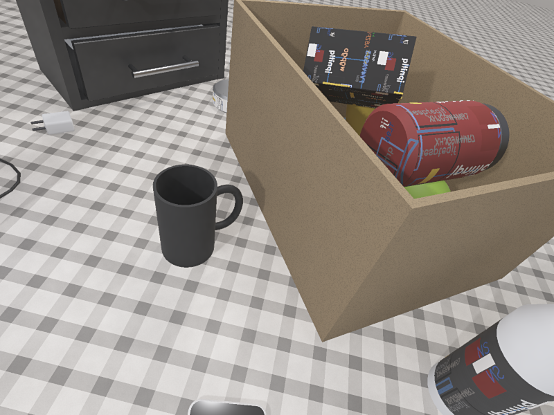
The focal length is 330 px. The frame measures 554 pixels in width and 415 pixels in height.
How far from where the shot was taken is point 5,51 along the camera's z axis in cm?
67.6

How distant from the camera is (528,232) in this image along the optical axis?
0.35m

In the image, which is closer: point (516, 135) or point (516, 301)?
point (516, 135)

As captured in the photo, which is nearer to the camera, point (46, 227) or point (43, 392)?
point (43, 392)

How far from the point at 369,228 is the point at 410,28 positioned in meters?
0.45

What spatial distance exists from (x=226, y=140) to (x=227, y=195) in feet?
0.46

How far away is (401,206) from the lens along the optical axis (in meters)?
0.22

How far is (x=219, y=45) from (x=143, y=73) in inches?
7.76

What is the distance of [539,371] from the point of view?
0.795ft

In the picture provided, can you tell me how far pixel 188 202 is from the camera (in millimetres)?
412

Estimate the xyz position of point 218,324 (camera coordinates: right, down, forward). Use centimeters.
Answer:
(-6.4, 12.9, 36.4)

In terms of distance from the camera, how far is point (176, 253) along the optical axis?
38.6 cm

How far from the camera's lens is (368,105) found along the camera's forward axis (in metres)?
0.46

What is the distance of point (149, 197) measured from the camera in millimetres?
473

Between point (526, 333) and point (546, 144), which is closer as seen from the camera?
point (526, 333)

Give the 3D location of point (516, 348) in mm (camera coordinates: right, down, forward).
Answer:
(184, 109, 255)

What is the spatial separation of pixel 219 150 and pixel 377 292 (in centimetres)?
37.0
